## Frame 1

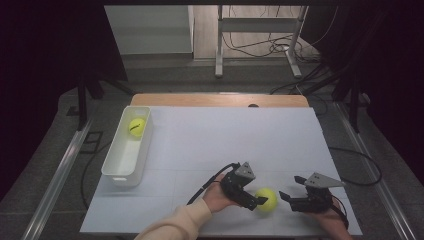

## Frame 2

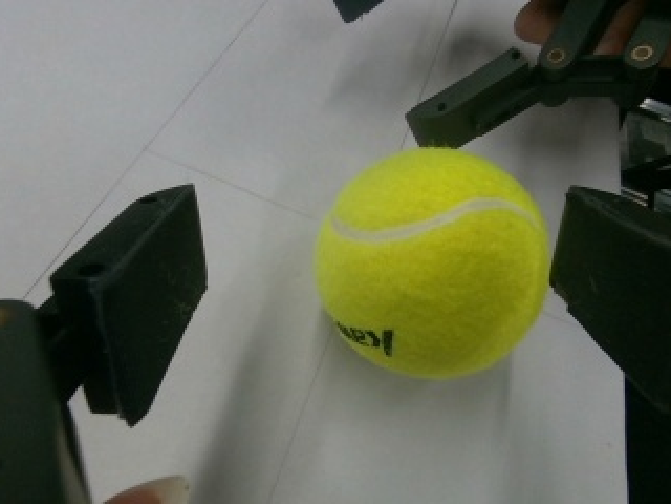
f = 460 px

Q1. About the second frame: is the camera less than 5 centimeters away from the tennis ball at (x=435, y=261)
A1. No

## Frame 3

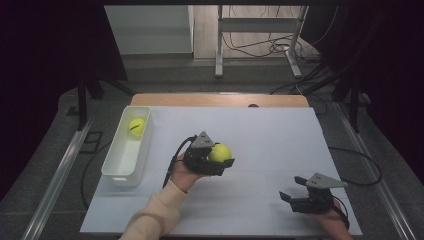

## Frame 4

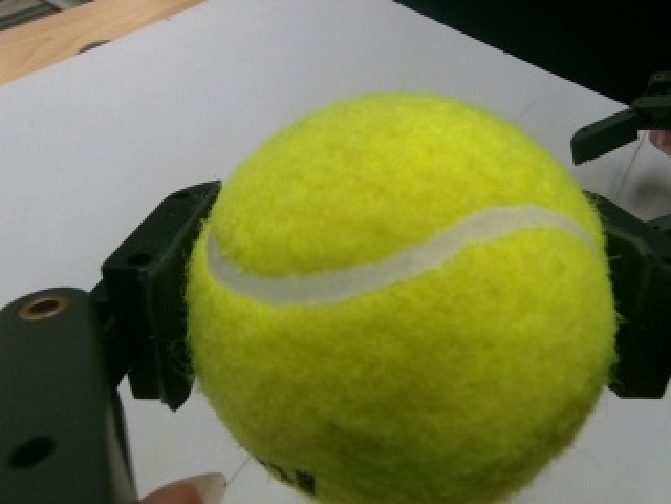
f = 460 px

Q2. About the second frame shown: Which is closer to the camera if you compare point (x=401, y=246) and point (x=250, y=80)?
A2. Point (x=401, y=246)

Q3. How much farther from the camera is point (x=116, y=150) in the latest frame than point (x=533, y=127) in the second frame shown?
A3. 7.1 centimeters

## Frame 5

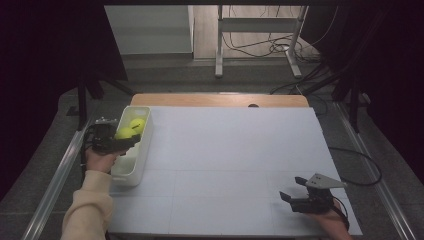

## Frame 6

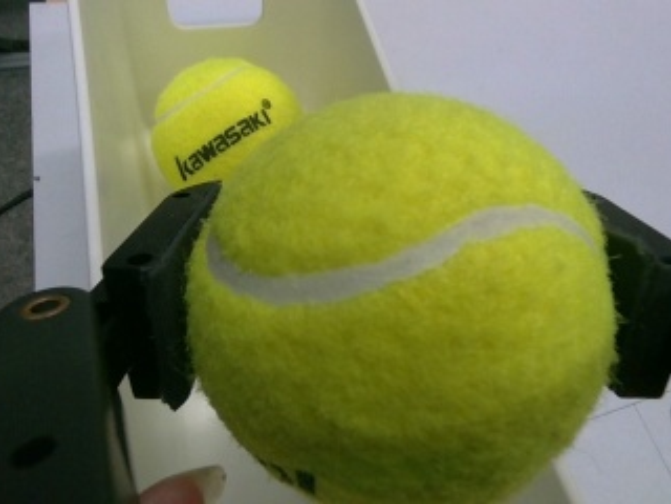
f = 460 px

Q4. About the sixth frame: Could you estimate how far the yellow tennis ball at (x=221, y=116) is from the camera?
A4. 17.7 centimeters

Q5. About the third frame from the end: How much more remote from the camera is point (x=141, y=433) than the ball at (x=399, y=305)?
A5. 14.1 centimeters

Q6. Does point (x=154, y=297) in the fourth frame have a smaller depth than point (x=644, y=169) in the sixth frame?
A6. Yes

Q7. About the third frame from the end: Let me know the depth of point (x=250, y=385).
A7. 6.4 centimeters

